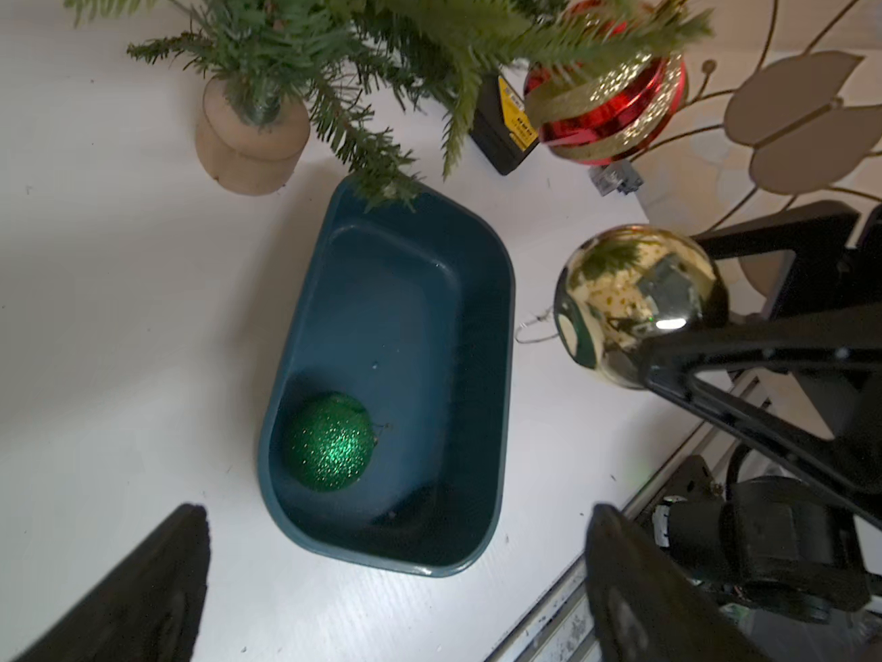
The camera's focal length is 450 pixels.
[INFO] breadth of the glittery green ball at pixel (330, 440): 5.3 cm
